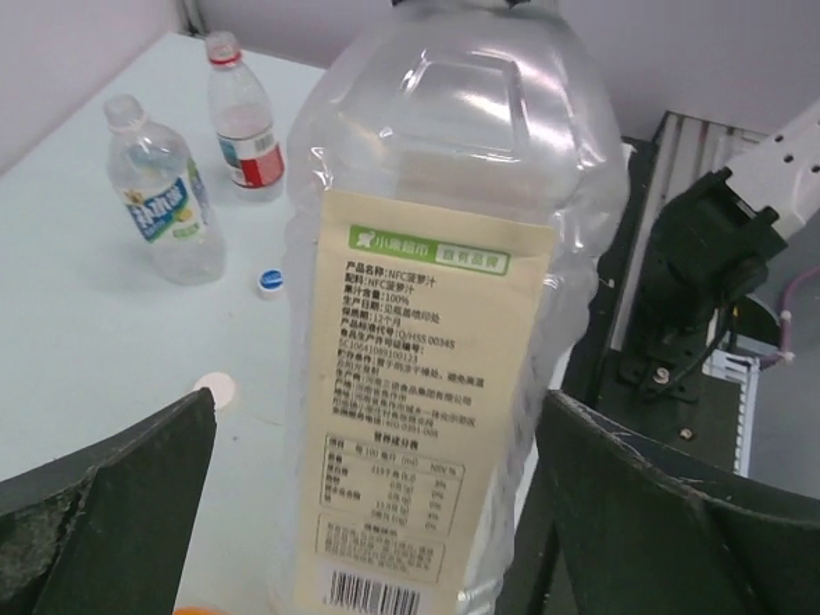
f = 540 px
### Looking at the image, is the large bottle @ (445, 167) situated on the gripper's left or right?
right

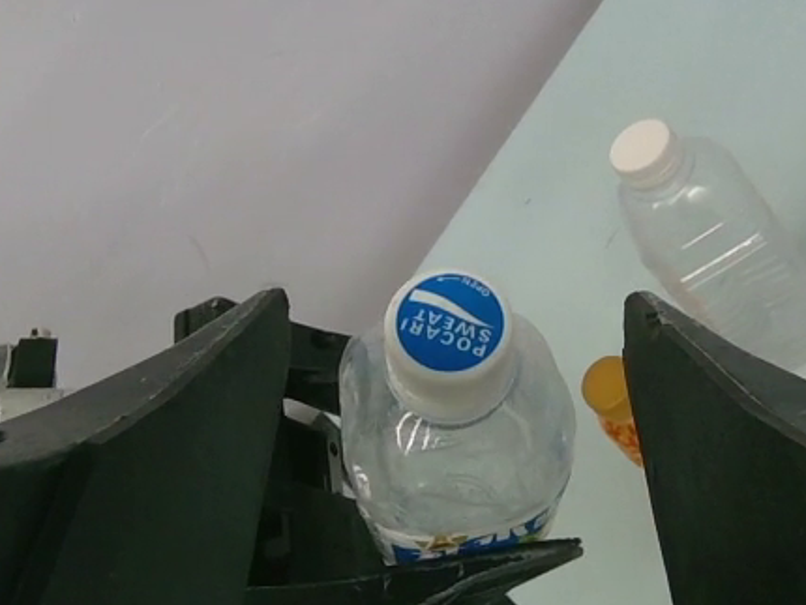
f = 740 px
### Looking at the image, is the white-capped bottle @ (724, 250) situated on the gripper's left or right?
right

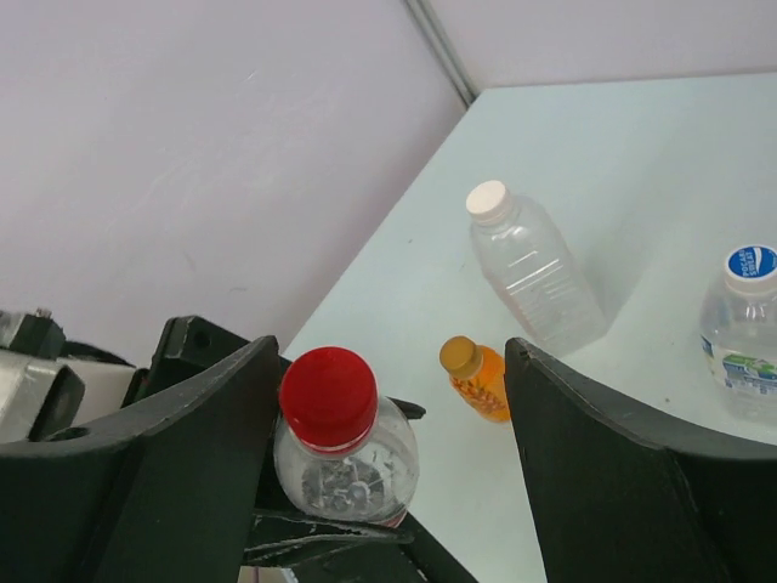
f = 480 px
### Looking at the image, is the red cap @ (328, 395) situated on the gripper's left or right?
left

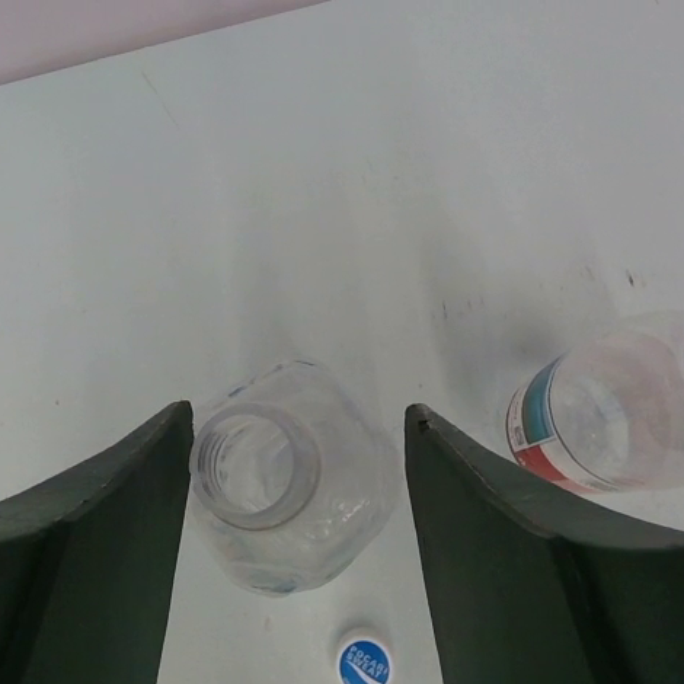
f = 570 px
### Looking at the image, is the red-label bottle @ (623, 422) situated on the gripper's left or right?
right

